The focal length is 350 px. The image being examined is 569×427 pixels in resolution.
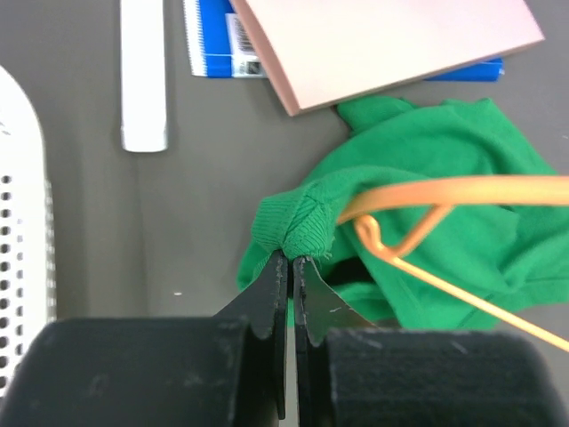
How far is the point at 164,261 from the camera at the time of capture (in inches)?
10.05

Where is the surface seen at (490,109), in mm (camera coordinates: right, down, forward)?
(163, -84, 278)

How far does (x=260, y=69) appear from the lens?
0.300m

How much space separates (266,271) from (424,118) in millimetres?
211

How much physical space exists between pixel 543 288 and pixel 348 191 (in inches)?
11.15

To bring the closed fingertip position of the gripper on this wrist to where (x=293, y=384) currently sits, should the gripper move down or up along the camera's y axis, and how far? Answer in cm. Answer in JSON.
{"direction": "down", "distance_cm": 3.9}

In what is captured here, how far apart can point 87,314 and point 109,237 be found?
55 mm

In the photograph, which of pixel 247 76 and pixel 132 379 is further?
pixel 247 76

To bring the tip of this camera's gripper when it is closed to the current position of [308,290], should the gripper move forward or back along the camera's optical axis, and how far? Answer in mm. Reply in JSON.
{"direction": "back", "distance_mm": 51}

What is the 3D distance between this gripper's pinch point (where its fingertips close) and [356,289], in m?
0.104

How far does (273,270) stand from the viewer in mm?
117

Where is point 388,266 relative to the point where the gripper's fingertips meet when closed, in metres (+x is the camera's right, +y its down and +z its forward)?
(0.064, 0.015, 0.078)

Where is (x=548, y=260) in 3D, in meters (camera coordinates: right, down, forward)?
(0.227, 0.040, 0.300)

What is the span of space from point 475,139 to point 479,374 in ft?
0.928

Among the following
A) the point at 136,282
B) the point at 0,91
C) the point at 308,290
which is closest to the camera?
the point at 308,290

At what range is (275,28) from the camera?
0.891ft

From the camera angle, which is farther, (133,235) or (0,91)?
(133,235)

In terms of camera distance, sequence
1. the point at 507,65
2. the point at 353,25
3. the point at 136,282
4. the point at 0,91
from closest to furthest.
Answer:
1. the point at 0,91
2. the point at 136,282
3. the point at 353,25
4. the point at 507,65

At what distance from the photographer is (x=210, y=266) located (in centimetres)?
26.3

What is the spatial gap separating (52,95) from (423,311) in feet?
1.044

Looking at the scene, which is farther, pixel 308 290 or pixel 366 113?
pixel 366 113

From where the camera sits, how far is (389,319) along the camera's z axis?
0.281 meters

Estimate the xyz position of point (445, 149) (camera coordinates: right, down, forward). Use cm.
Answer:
(12.6, -5.2, 27.8)

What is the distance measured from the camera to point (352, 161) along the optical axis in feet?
0.901

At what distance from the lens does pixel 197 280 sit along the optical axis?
0.259m

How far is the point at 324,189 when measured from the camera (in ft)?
0.464

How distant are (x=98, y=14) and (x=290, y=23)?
15.6 cm
